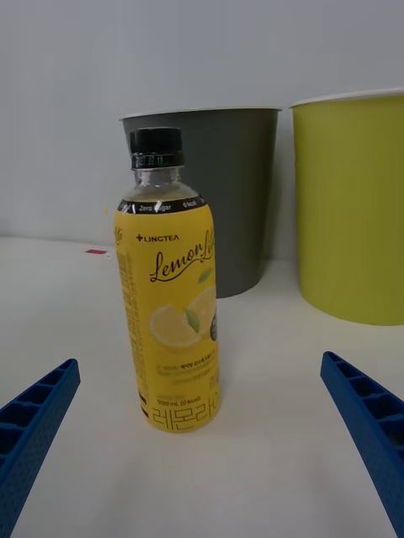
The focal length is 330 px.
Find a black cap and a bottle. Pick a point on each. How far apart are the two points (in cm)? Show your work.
Black cap: at (146, 148), depth ≈ 18.0 cm
Bottle: at (164, 244), depth ≈ 18.1 cm
Gap across the image ≈ 5.3 cm
Depth gap = 18.1 - 18.0 = 0.1 cm
Total distance = sqrt(gap across the image^2 + depth gap^2) = sqrt(5.3^2 + 0.1^2) = 5.3 cm
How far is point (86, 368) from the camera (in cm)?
31.5
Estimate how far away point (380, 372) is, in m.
0.29
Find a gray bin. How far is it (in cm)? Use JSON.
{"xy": [231, 161], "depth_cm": 36.3}
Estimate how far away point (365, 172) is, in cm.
29.7
